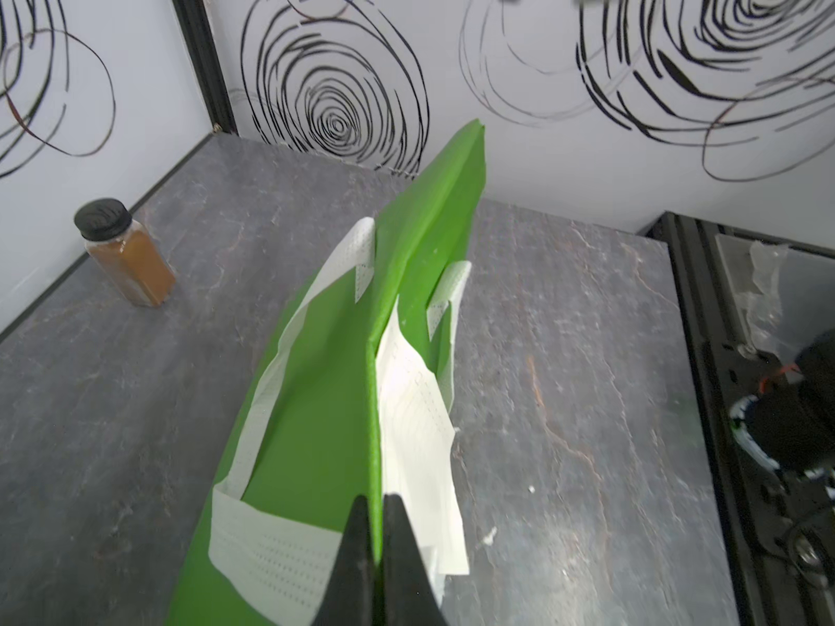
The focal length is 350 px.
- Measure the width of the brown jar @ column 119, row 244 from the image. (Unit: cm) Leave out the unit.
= 5.3
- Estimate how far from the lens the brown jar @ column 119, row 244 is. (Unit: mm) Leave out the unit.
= 330
